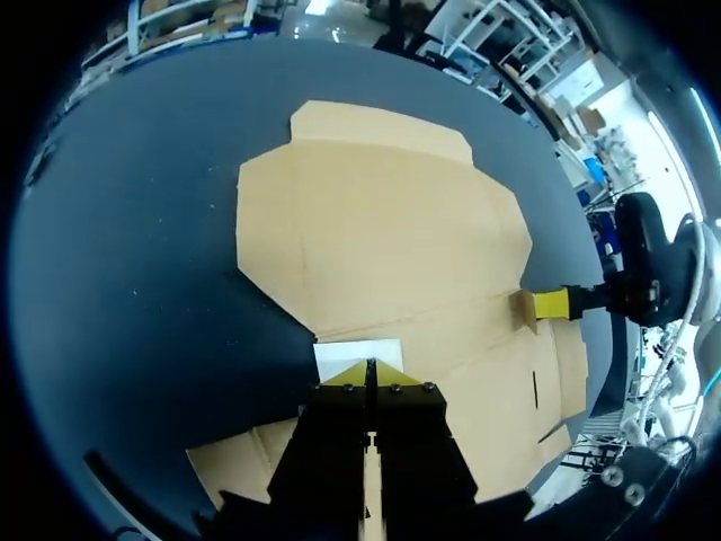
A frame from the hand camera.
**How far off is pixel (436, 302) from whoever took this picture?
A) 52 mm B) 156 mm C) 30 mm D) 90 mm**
B) 156 mm

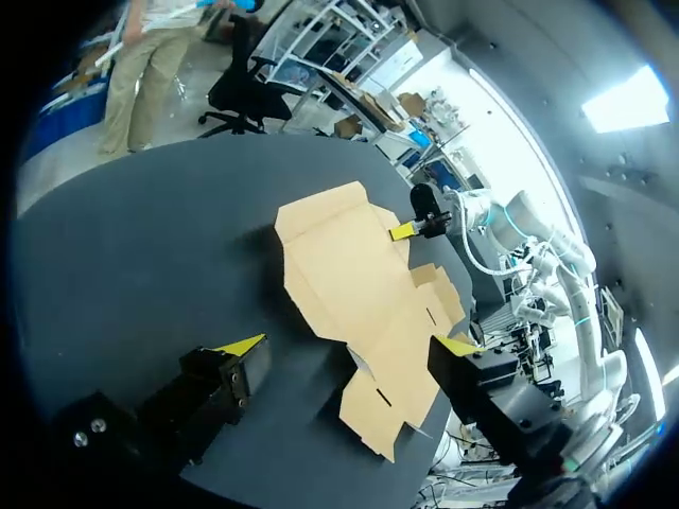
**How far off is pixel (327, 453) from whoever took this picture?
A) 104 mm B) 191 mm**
B) 191 mm

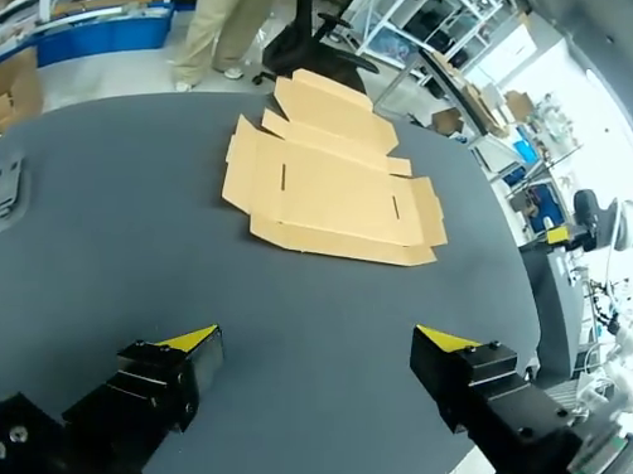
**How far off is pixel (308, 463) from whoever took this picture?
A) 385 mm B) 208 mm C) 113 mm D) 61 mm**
B) 208 mm

